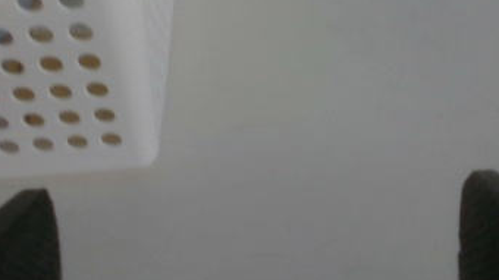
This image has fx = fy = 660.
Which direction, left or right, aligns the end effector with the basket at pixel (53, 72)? Left
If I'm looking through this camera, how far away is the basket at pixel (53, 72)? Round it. 11 inches
